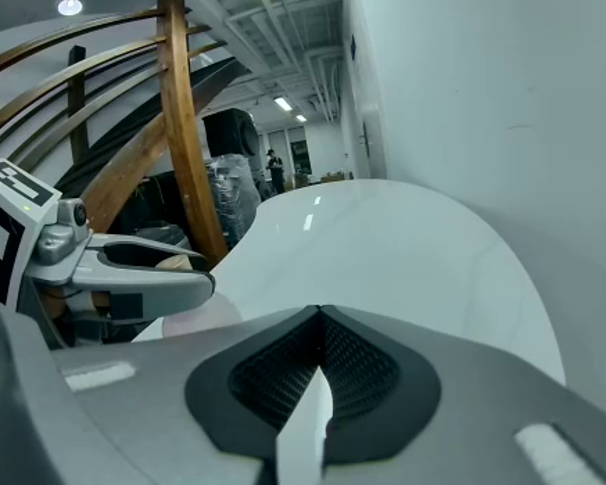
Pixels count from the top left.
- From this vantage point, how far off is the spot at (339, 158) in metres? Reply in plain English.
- About 3.38 meters from the camera.
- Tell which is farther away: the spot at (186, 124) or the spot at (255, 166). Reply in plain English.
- I think the spot at (255, 166).
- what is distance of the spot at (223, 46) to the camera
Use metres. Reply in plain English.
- It's 1.51 meters away.
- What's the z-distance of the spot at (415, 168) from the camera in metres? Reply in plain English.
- Its depth is about 0.62 meters.
